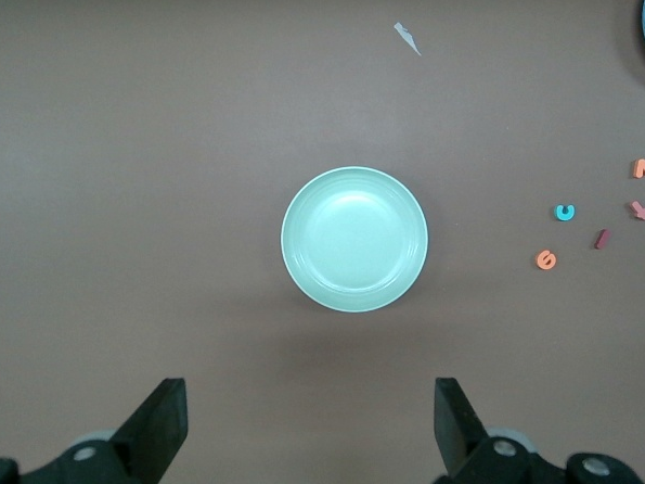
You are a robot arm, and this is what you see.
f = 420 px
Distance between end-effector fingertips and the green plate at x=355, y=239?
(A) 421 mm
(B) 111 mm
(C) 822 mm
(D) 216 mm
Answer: (A) 421 mm
